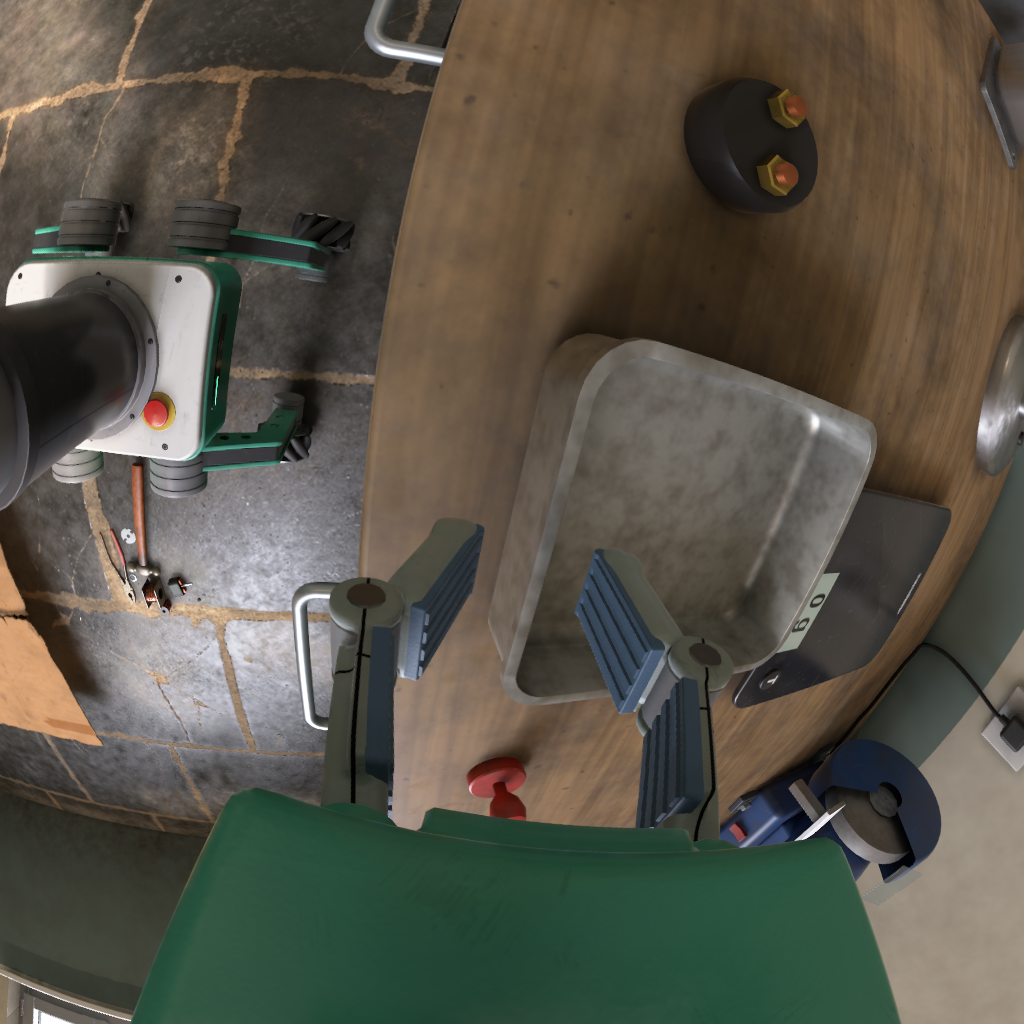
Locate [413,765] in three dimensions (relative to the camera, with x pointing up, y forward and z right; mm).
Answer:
(-142, 236, -55)

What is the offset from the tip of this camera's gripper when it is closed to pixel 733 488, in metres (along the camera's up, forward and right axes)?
(0.031, 0.076, 0.097)

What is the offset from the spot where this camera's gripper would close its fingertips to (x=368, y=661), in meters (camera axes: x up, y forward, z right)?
(-0.005, -0.051, -0.030)

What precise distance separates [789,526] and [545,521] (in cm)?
15.4

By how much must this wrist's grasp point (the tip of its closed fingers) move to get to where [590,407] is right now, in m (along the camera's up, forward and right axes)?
(0.048, -0.005, 0.015)

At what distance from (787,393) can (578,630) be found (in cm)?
13.5

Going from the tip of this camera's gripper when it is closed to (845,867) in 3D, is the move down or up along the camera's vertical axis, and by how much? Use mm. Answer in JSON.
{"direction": "down", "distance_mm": 21}

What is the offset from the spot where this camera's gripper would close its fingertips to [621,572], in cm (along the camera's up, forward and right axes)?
(0.5, -0.6, 2.3)

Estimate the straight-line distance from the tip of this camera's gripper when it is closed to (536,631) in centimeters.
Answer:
8.5

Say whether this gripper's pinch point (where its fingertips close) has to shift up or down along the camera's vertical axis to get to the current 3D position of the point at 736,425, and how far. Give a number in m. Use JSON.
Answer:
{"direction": "up", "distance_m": 0.058}

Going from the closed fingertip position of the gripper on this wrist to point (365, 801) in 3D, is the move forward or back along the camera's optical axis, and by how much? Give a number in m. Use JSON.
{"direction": "back", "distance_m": 0.069}

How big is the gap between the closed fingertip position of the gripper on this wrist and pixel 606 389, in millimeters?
78

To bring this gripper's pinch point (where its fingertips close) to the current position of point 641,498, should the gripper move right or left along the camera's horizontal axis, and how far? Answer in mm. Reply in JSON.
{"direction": "right", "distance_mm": 48}

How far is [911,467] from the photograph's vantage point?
0.829 feet

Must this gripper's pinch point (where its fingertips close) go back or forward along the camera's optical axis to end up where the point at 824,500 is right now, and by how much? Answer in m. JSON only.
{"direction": "forward", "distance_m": 0.067}

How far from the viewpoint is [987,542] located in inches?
15.30

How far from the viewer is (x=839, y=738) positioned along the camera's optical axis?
1.658 feet

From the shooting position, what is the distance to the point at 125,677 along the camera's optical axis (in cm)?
99.4

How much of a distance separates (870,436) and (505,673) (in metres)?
0.18

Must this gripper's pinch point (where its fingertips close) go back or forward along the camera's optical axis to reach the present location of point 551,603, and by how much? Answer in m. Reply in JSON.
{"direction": "forward", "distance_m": 0.075}
